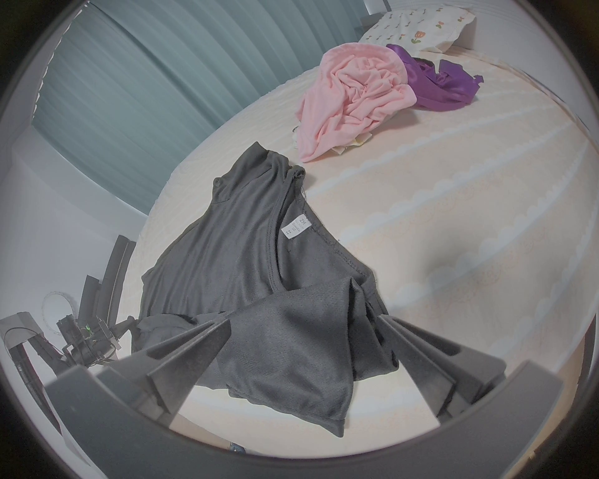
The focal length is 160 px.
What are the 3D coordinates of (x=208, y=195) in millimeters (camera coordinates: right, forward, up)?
(-237, 380, 114)

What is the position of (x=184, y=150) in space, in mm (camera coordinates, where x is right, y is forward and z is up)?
(-1151, 1273, 888)

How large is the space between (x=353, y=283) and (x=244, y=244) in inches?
5.86

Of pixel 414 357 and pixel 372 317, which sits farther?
pixel 372 317

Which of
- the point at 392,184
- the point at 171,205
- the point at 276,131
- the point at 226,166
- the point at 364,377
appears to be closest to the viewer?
the point at 364,377

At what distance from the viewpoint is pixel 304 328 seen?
4.91 inches

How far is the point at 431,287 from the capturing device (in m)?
0.104

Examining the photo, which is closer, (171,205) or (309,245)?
(309,245)

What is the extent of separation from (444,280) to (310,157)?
226mm

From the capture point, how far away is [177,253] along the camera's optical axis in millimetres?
316

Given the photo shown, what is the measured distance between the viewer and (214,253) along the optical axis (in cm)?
23.9

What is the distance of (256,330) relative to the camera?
138 millimetres

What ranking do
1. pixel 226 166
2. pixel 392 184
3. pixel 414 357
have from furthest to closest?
pixel 226 166 → pixel 392 184 → pixel 414 357

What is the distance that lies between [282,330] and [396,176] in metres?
0.199

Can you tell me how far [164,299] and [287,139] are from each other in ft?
1.399

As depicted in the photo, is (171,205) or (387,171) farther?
(171,205)

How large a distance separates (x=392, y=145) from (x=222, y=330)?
26.9cm

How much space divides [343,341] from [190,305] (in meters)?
0.231

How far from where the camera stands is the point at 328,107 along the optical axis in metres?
0.189

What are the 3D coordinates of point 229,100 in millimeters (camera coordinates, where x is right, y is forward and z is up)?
(-572, 1001, 1143)

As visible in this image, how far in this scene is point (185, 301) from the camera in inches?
8.89

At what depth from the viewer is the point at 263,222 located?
0.697 feet

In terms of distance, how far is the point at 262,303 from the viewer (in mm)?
147
